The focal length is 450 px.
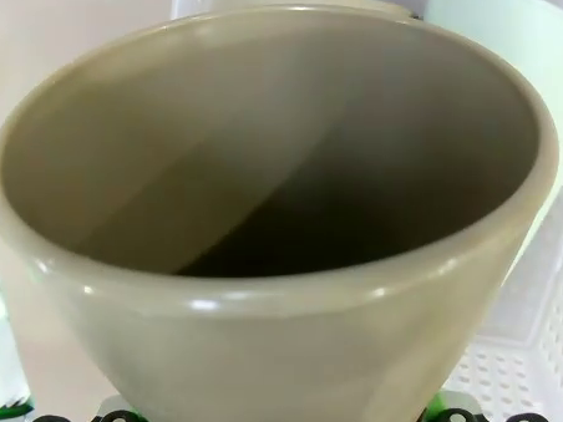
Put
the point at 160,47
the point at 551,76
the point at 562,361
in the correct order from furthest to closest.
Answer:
the point at 562,361, the point at 551,76, the point at 160,47

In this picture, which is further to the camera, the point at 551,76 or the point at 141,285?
the point at 551,76

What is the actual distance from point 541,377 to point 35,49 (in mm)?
389

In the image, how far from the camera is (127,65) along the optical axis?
95mm

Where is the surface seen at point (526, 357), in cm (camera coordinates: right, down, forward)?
(14.6, 8.7, 23.3)

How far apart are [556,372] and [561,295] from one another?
4.3 cm

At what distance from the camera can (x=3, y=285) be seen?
35.8 cm

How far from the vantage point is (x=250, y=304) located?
0.04 m

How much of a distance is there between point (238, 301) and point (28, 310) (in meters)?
0.39

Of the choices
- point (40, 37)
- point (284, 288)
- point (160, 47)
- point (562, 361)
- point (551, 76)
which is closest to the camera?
point (284, 288)

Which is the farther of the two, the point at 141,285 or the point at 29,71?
the point at 29,71

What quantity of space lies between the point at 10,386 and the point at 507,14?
2.236 feet

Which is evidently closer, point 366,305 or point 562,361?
point 366,305

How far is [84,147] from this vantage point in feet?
0.29

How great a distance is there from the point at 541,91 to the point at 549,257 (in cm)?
13.1

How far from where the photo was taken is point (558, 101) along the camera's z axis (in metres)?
0.13

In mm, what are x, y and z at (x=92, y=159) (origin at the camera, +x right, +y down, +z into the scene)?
(-41, -11, 92)

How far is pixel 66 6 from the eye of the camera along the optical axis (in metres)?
0.26

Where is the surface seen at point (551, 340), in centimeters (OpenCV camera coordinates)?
(14.9, 7.1, 21.3)

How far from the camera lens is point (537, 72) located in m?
0.12

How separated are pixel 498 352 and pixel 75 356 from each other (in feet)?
1.08

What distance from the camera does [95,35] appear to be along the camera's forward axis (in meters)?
0.26

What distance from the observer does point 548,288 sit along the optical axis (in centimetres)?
22.5
